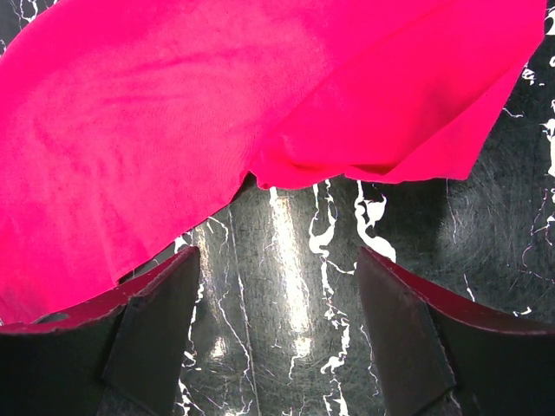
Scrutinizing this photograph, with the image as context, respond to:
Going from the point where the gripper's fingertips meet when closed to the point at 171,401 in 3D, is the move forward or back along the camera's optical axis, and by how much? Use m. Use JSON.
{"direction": "back", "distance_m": 0.038}

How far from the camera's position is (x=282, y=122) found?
0.226 meters

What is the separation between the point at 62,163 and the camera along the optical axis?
0.344 meters

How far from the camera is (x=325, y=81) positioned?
0.719ft

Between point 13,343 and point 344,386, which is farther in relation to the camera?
point 344,386

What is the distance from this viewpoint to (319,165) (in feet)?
0.759

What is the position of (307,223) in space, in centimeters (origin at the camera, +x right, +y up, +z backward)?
(2.1, -0.9, -26.9)

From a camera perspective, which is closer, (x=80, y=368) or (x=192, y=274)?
(x=80, y=368)

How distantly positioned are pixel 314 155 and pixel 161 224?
16.7 centimetres

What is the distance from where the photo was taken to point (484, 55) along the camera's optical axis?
20.7 cm

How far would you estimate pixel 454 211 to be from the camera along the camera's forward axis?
232mm

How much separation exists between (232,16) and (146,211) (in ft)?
0.608

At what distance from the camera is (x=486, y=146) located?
0.723 ft

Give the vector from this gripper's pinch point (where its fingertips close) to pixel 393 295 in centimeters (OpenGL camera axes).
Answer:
(3.6, -0.6, 4.7)

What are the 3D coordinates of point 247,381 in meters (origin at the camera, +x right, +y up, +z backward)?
(-0.030, -0.155, -0.307)

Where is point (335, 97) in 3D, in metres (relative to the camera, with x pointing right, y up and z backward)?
(0.035, 0.073, -0.217)

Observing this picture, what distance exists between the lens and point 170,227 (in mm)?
313

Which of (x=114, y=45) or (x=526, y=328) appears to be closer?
(x=526, y=328)

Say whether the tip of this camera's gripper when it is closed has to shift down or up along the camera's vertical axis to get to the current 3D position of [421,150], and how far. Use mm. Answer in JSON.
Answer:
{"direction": "up", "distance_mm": 55}

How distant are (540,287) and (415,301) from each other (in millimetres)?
191

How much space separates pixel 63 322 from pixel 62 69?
33.9cm

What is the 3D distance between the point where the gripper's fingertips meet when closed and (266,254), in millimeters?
137

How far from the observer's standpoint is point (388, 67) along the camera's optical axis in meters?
0.213

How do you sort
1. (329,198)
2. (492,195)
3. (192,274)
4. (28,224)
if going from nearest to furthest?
1. (192,274)
2. (492,195)
3. (329,198)
4. (28,224)

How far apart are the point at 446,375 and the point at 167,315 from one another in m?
0.079

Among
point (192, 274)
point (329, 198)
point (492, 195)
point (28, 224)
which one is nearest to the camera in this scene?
point (192, 274)

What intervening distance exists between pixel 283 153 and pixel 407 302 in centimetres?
15.6
